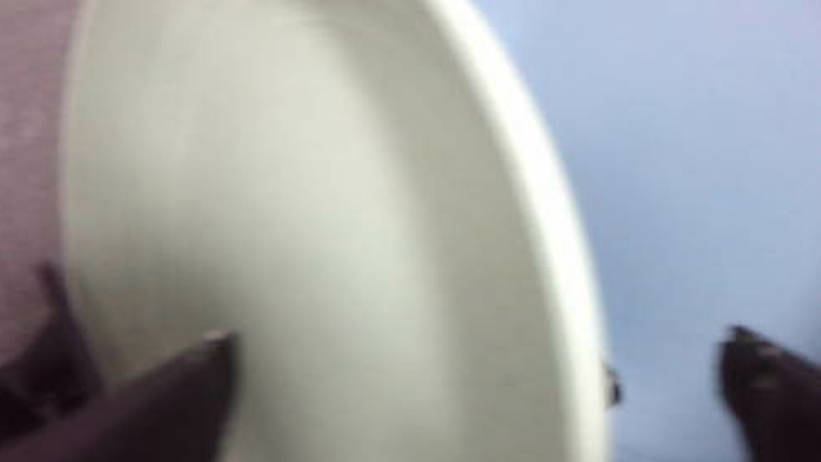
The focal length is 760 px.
With respect to the fingers, the plate @ 745,9 is located on the right.
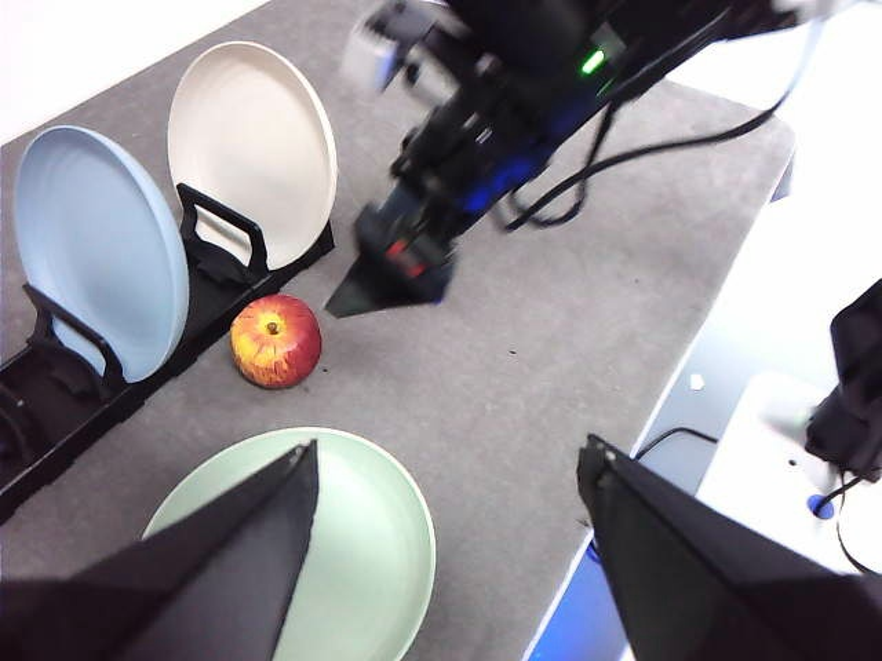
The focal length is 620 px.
With respect to the fingers, the green plate @ 363,592 is located on the left.
